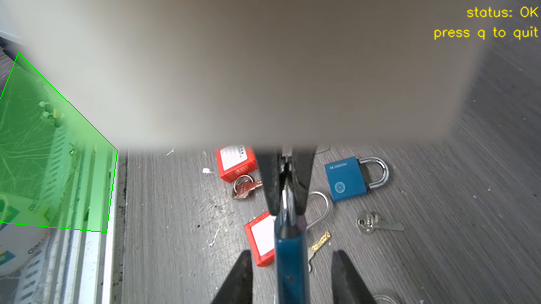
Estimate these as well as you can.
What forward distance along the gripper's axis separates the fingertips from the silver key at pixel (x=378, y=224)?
In the pointing direction, the distance still to close between the jaws and the silver key at pixel (x=378, y=224) is 97 mm.
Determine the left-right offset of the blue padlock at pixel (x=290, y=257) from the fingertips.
With respect to the gripper tips, the lateral displacement of the blue padlock at pixel (x=290, y=257) is 1 mm to the left.
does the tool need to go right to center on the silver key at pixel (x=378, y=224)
yep
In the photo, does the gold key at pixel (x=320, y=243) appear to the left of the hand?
nope
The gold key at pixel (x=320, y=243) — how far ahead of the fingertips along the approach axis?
Ignoring sideways offset, the gold key at pixel (x=320, y=243) is ahead of the fingertips along the tool axis by 94 mm.
